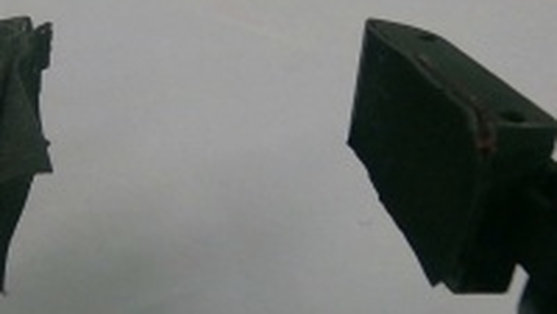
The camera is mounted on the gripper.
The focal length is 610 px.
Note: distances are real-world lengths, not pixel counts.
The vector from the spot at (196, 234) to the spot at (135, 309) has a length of 24 mm.
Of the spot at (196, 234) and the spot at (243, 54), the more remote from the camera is the spot at (243, 54).
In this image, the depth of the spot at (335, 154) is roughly 177 mm.
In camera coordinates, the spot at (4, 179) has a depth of 84 mm.
